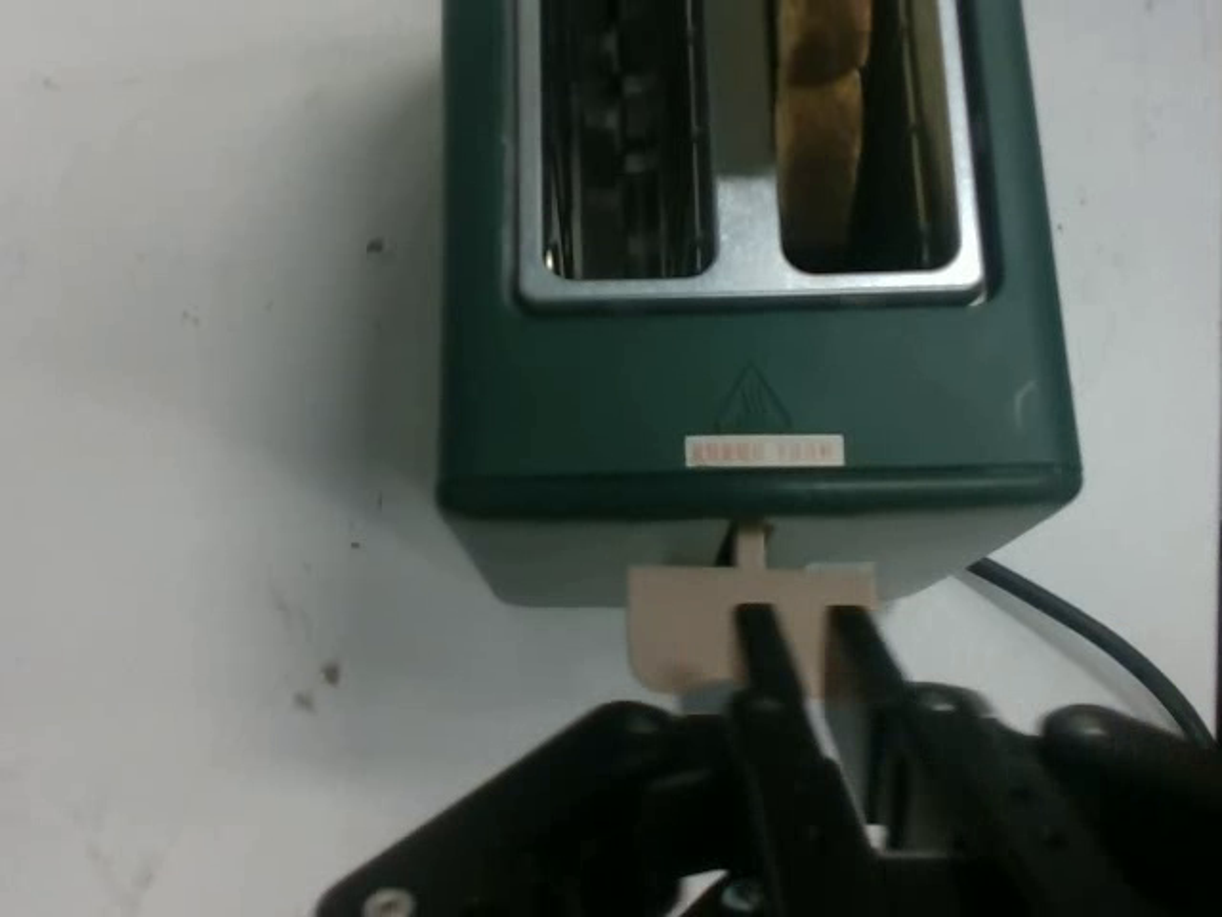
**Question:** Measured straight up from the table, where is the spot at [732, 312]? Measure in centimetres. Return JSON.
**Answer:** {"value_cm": 16.3}

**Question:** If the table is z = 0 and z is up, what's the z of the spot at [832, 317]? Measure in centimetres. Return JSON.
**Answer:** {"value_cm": 16.3}

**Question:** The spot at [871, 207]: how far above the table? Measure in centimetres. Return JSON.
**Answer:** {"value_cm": 13.3}

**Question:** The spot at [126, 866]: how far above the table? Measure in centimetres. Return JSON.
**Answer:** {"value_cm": 0.0}

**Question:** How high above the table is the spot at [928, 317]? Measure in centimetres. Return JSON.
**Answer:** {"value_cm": 16.2}

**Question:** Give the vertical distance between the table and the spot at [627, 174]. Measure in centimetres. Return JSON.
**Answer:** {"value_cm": 7.9}

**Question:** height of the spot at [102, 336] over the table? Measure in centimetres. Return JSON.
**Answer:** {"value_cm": 0.0}

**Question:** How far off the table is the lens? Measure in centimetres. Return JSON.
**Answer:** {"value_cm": 37.8}

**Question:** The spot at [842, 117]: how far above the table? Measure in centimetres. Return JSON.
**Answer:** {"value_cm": 17.6}

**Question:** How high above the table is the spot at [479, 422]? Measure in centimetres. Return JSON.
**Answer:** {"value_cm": 16.1}

